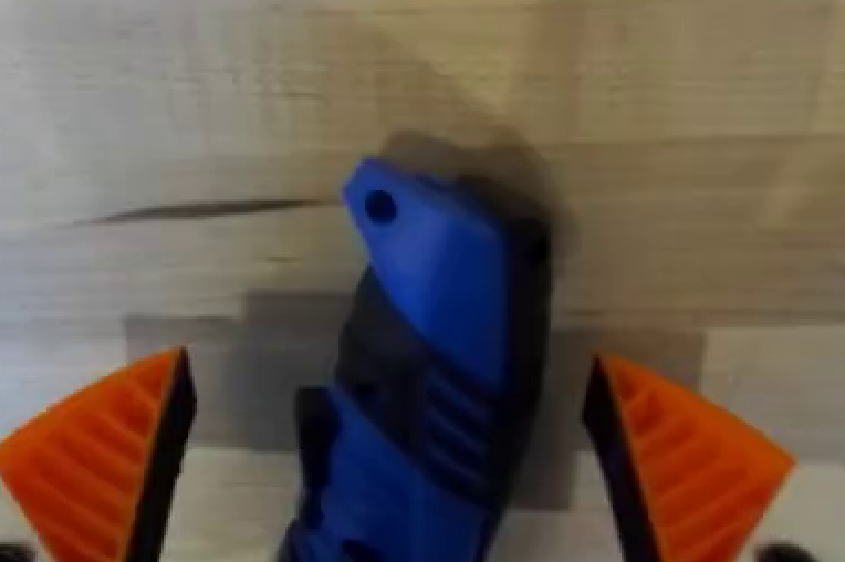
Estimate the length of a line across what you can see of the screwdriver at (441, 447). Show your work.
Actual size ≈ 5.4 cm
Edges: (294, 414), (521, 466)
Apparent size = √((521 - 294)² + (466 - 414)²) = 233 px
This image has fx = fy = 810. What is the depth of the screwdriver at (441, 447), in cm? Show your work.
Depth = focal length × actual size / apparent size = 810 × 5.4 / 233 = 18.8 cm
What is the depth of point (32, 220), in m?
0.203
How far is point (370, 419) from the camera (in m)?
0.180
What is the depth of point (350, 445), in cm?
18.4
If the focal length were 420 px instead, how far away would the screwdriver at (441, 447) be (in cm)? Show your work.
Depth = focal length × actual size / apparent size = 420 × 5.4 / 233 = 9.7 cm
